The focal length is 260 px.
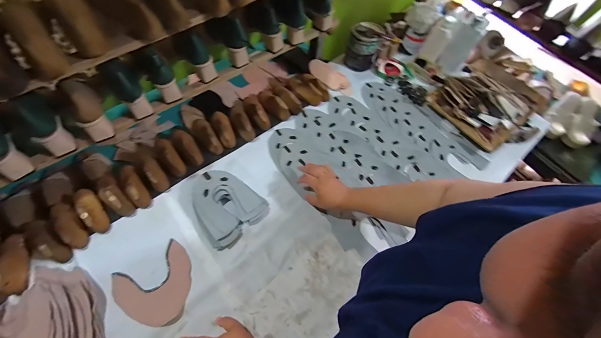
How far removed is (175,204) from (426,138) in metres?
0.78

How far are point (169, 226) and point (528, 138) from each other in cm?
111.8

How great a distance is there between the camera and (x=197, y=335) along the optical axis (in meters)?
0.56

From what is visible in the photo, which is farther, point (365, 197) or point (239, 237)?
point (239, 237)

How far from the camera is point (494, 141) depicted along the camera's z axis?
0.80m

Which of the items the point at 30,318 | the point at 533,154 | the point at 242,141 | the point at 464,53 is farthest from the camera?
the point at 533,154

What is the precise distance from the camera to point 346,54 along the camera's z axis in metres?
0.94

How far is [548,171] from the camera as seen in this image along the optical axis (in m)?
1.03

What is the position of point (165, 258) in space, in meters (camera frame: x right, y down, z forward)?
(-0.326, 0.217, 0.627)

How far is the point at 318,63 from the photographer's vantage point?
910 millimetres

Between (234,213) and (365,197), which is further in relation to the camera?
(234,213)

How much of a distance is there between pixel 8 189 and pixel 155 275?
60.2 cm

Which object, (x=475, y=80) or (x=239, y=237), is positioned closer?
(x=239, y=237)

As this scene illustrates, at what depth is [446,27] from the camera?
0.87 m

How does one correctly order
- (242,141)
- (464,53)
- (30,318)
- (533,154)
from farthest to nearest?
(533,154) → (464,53) → (242,141) → (30,318)

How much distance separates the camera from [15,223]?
655mm

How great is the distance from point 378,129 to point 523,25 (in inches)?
28.27

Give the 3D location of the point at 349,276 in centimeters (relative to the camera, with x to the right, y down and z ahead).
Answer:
(11.9, 26.4, 63.5)

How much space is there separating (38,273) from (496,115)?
129.2 cm

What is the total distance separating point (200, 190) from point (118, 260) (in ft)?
0.81

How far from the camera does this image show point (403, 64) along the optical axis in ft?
3.18

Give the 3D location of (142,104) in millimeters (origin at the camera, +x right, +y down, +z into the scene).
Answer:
(-404, -166, 662)

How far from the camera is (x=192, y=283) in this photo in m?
0.61
